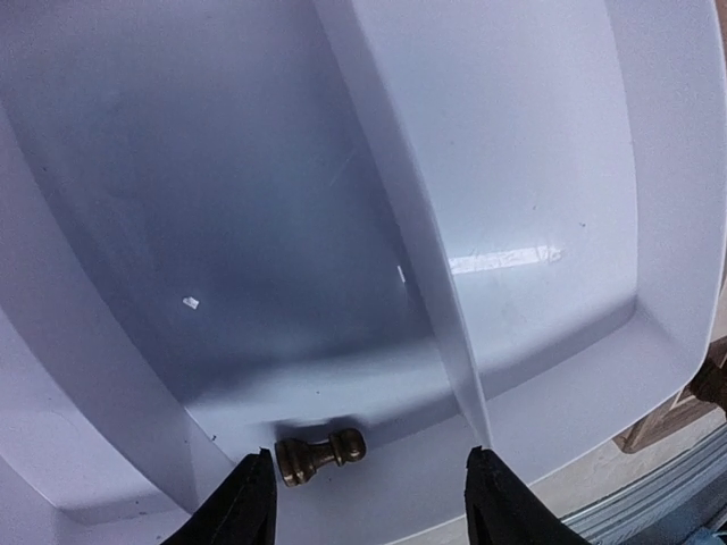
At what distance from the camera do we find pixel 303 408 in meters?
0.116

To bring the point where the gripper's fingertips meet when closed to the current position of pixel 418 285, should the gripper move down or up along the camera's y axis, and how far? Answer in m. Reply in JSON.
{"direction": "up", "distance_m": 0.047}

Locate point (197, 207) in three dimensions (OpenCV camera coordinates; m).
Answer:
(-0.039, -0.015, 0.087)

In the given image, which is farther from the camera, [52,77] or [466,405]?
[466,405]

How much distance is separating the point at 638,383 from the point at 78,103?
180 millimetres

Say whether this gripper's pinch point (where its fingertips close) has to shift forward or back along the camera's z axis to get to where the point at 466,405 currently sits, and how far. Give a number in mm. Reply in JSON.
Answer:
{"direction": "forward", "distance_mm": 26}

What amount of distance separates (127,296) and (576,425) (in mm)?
137

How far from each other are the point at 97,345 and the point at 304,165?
0.216 ft

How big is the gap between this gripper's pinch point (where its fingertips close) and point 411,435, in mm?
37

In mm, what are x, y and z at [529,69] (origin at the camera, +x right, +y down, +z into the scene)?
(42, -52, 87)

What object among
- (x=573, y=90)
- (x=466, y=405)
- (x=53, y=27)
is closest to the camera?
(x=53, y=27)

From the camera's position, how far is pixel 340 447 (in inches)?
4.60

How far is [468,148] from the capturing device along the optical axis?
9.3cm

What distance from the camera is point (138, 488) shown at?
0.119 m

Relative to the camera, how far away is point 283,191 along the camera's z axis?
0.293ft

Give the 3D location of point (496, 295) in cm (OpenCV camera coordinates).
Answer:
(3.9, 0.7, 11.3)

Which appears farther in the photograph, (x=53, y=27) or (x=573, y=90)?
(x=573, y=90)

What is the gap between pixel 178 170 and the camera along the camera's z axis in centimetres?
8.2

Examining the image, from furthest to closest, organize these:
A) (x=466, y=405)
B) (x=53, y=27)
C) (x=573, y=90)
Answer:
1. (x=466, y=405)
2. (x=573, y=90)
3. (x=53, y=27)

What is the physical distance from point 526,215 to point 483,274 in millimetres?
20

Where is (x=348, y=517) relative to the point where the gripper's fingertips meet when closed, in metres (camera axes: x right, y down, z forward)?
(-0.006, 0.023, 0.011)

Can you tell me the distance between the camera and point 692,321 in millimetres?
99

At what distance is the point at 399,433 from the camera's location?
0.418 ft

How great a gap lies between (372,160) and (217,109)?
37 millimetres

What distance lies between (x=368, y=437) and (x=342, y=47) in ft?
0.376

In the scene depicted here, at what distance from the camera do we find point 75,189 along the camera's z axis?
0.252 ft
